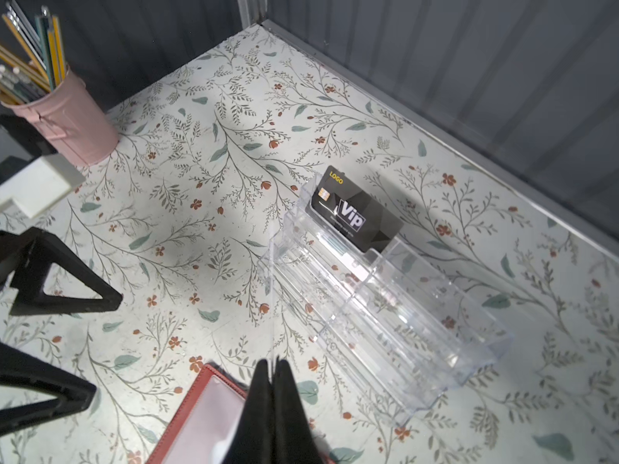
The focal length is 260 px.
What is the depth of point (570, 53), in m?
0.261
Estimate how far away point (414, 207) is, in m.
0.348
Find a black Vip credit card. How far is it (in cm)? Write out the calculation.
Pixel: (351, 210)
Edge pixels: (318, 184), (388, 242)
Apparent size = √((388 - 318)² + (242 - 184)²) = 91 px
Real size ≈ 8.4 cm
Distance = focal length · real size / apparent size = 260 · 8.4 / 91 = 24.0 cm
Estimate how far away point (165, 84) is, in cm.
50.5
